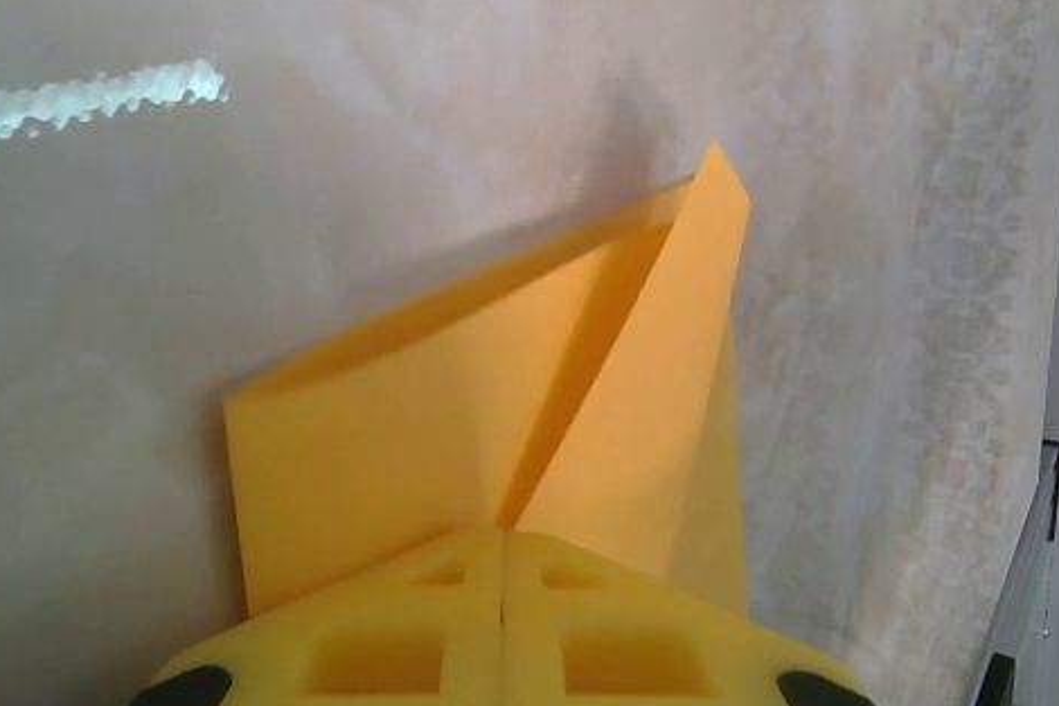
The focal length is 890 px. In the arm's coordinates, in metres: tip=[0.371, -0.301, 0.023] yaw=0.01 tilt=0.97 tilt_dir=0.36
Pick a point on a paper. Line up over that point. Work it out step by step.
Paper: at (445, 422)
Where the gripper would land: (448, 553)
Offset right in the image: about -0.005 m
Offset up in the image: about 0.017 m
Image right, in the arm's axes = (cos(yaw), sin(yaw)) = (cos(0.01), sin(0.01)) = (1.000, 0.010)
Image up, in the arm's axes = (-sin(yaw), cos(yaw)) = (-0.010, 1.000)
Move = offset right * image right + offset up * image up = -0.005 * (1.000, 0.010) + 0.017 * (-0.010, 1.000) = (-0.005, 0.017) m
Target = tip + move = (0.371, -0.301) + (-0.005, 0.017) = (0.366, -0.284) m
Distance to move = sqrt((-0.005)^2 + 0.017^2) = 0.018 m
Lined up to begin with (within 0.02 m)? 0.018 < 0.02, so yes
